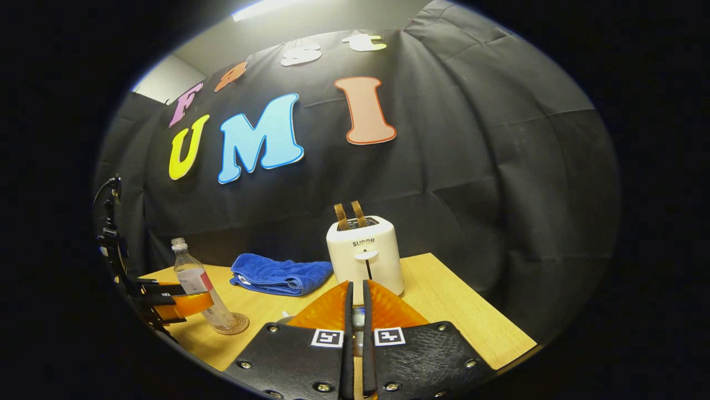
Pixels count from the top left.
Tell me whether the teapot lid located at <358, 321> is closer to the camera than pixel <414, 276>. Return a boolean.
Answer:
true
Depth comparison between pixel <480, 190> and the toaster located at <366, 255>: which is farther?
Answer:
pixel <480, 190>
Tell me: pixel <259, 214> or pixel <295, 294>, which is nearer the camera?
Answer:
pixel <295, 294>
From the toaster located at <366, 255>, how far is the teapot lid located at <358, 321>? Round it. Don't use digits.
Answer:
seven inches
